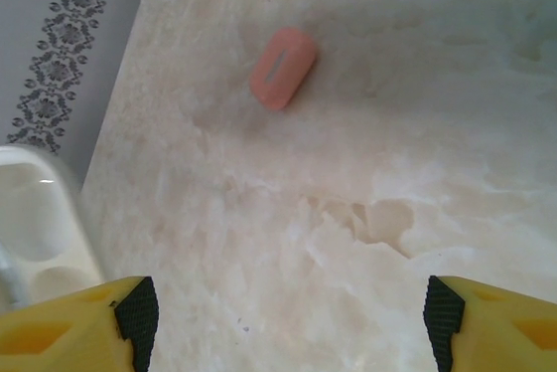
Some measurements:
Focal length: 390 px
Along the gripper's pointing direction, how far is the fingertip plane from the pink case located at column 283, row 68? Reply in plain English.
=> In the pointing direction, the distance still to close between the jaws and the pink case located at column 283, row 68 is 20.2 cm.
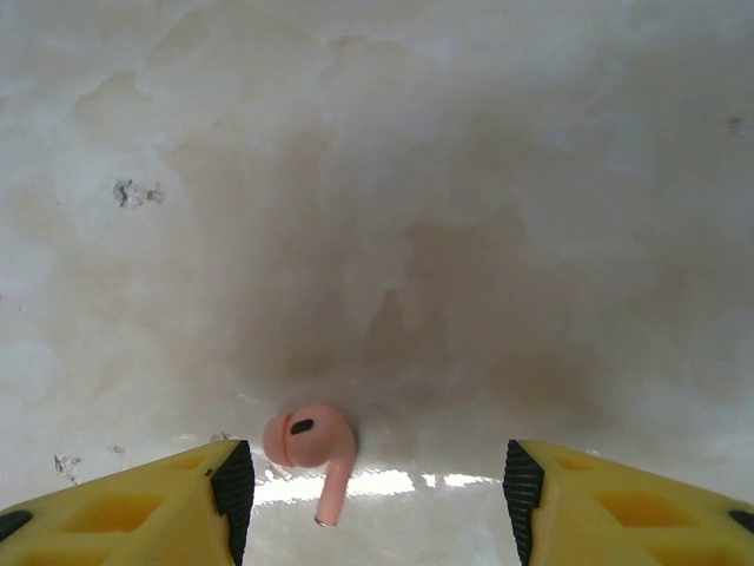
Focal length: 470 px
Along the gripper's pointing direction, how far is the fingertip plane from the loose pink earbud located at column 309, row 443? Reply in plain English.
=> In the pointing direction, the distance still to close between the jaws and the loose pink earbud located at column 309, row 443 is 1.4 cm.
